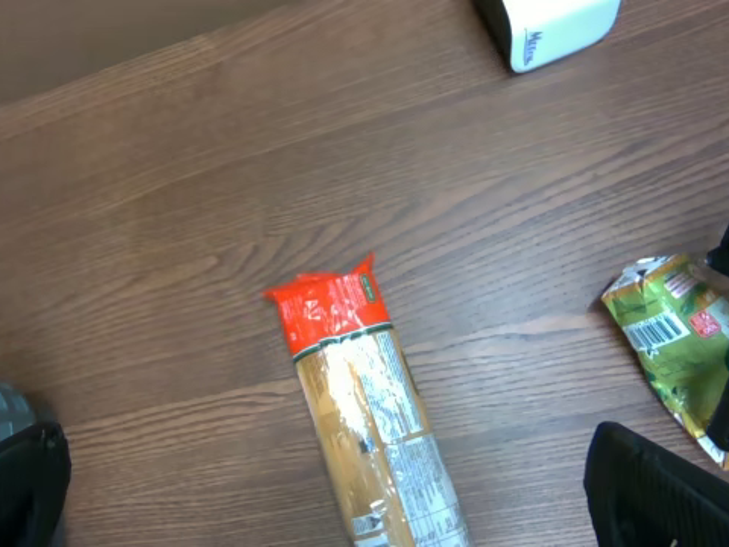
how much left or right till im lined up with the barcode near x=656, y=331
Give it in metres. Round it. Right 0.22 metres.
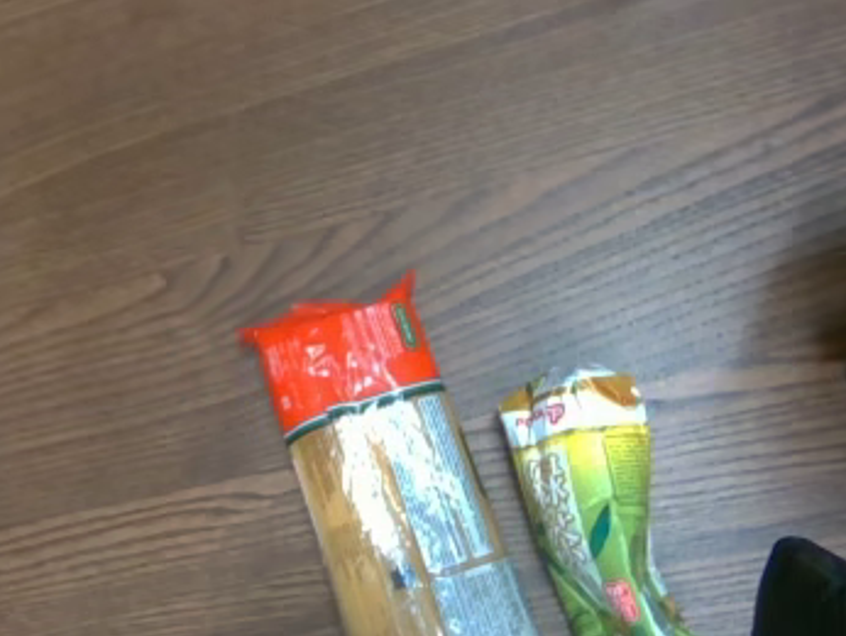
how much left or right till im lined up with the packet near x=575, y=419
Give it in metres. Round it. Right 0.10 metres.
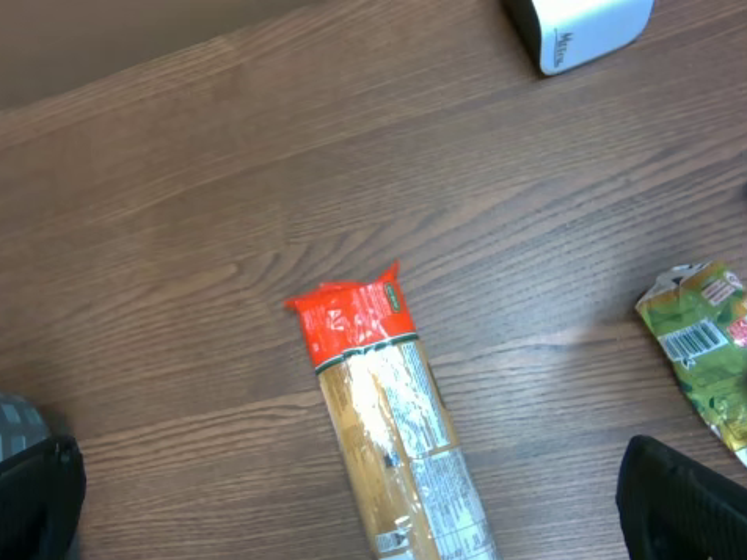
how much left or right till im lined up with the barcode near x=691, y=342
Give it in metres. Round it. Right 0.22 metres.
